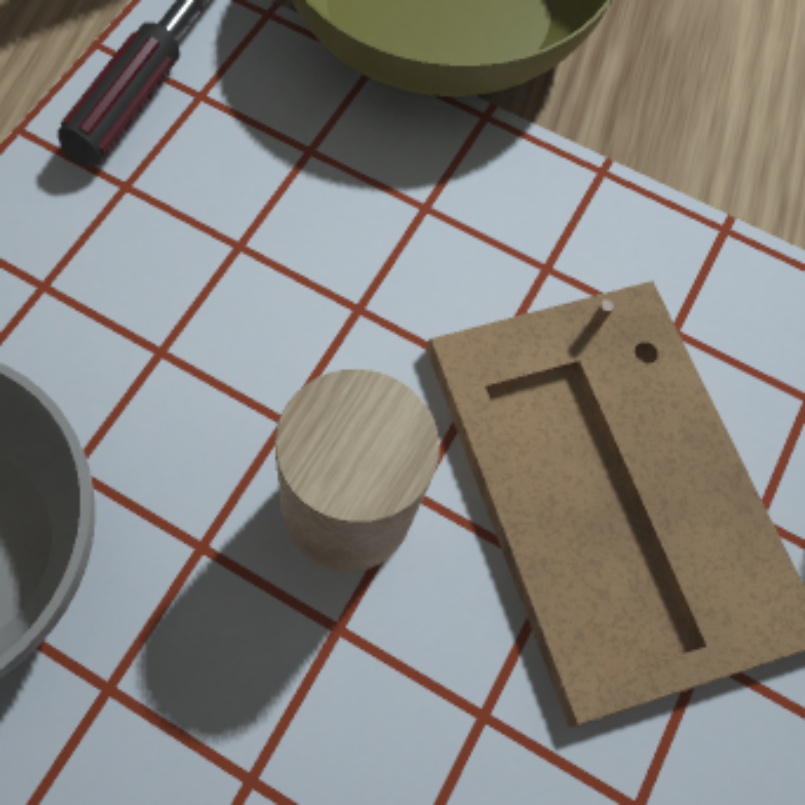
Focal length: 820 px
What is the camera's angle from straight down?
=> 24 deg
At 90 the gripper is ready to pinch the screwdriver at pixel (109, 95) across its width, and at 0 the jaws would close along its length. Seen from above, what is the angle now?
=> 64 deg
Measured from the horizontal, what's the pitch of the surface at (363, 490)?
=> 0 deg
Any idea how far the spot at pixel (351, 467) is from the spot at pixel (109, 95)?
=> 18.8 cm
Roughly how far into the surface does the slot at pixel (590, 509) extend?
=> 0.6 cm
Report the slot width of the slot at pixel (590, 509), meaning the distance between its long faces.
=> 3.5 cm
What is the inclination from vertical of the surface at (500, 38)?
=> 90 deg
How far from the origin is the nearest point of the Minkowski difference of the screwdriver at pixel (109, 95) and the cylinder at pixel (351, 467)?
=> 14.2 cm
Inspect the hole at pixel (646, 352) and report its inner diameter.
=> 0.8 cm
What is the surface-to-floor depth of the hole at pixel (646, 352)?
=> 0.5 cm
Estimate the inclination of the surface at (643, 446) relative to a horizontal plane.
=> 0 deg
